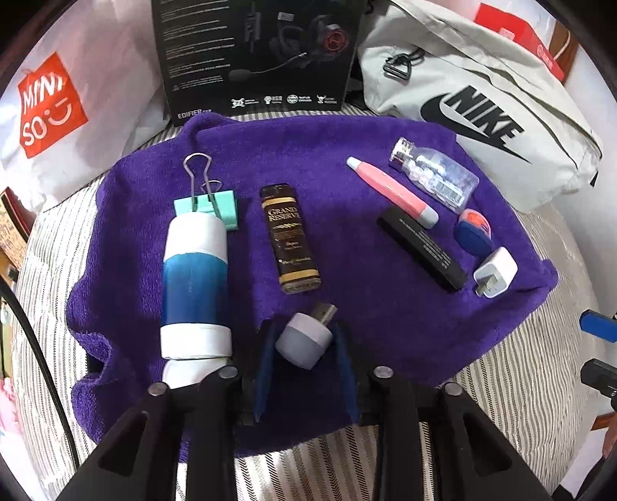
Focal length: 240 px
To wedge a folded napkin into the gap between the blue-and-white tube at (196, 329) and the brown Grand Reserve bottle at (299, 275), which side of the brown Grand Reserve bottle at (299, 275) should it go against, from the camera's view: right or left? left
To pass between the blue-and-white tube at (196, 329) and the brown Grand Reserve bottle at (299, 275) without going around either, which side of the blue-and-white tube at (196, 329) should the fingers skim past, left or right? right
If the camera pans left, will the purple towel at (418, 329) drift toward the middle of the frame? no
